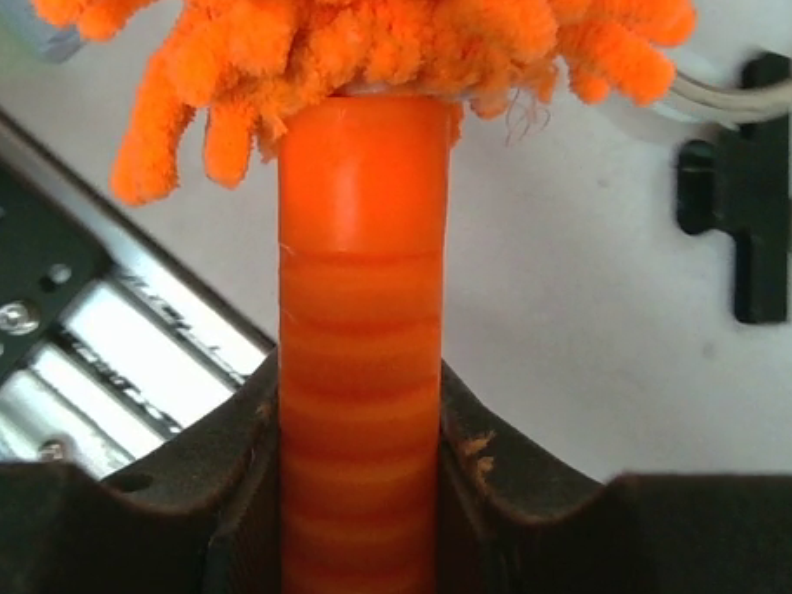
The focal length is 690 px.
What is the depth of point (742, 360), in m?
0.257
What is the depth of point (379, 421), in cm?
9.3
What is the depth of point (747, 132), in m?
0.249
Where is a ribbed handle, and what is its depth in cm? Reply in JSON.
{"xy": [362, 160], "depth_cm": 8.7}
